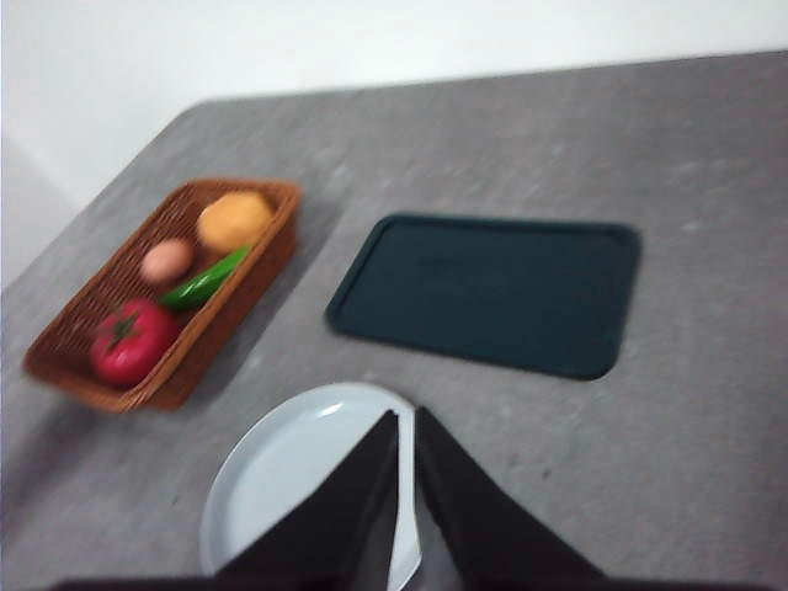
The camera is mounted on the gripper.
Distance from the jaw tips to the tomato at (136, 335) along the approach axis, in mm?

approximately 342 millimeters

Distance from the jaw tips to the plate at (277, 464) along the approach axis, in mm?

approximately 264 millimeters

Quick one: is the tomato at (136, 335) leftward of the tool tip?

yes

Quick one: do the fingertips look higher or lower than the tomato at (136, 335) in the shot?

lower

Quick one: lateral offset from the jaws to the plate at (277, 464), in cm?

left: 10.2 centimeters

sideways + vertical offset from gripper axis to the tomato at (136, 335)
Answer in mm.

left: 236 millimeters / down: 140 millimeters

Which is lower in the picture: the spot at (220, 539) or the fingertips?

the spot at (220, 539)

